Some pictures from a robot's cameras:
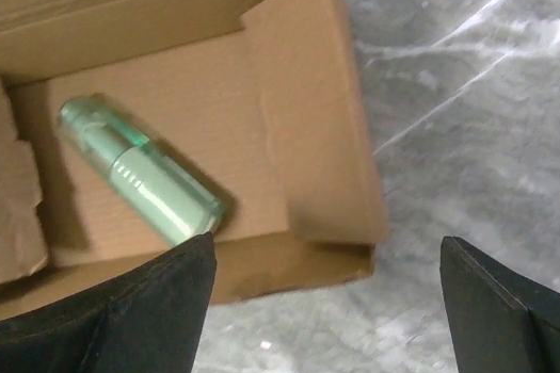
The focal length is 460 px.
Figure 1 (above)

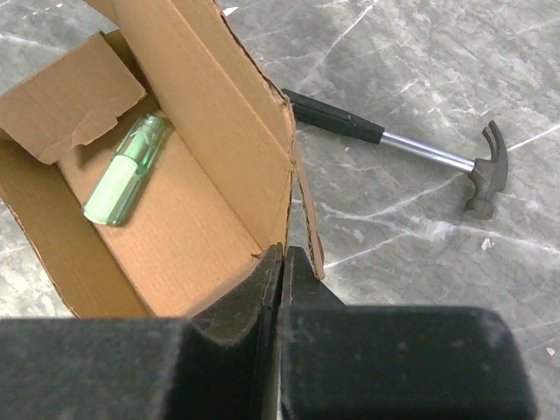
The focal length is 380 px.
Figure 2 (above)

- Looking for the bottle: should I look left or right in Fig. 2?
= left
